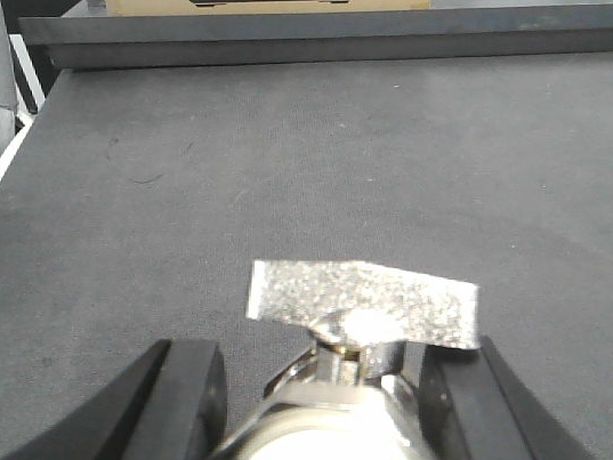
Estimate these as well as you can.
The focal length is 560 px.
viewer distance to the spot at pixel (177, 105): 77 cm
